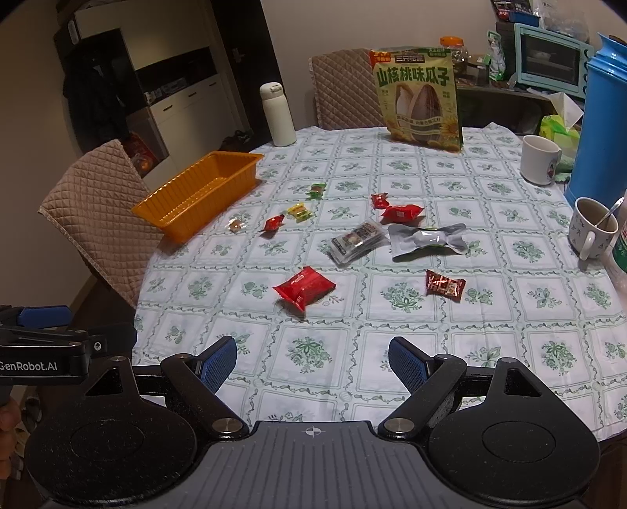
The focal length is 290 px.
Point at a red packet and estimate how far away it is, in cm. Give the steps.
Location: (308, 285)
Edges: (287, 300), (321, 274)
Span in the image = sqrt((321 - 287)^2 + (300 - 274)^2) = 43 px
Physical span ≈ 5.4 cm
Depth = focal length * physical span / span in the image = 290 * 5.4 / 43 = 36.4 cm
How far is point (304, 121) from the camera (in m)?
1.554
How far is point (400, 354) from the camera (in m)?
0.118
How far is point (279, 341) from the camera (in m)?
0.344
